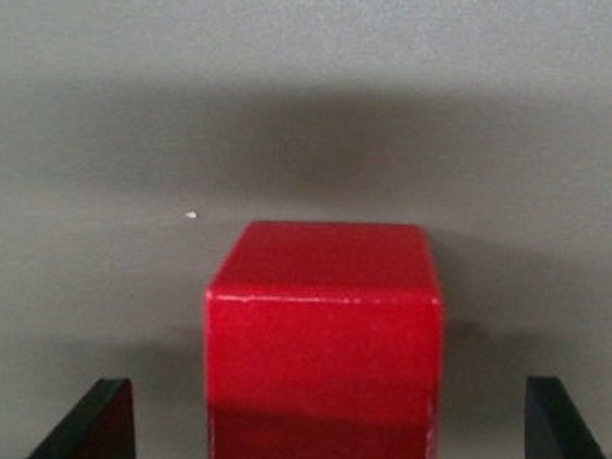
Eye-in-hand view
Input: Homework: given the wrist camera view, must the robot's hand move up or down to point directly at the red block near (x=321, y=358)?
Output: Up
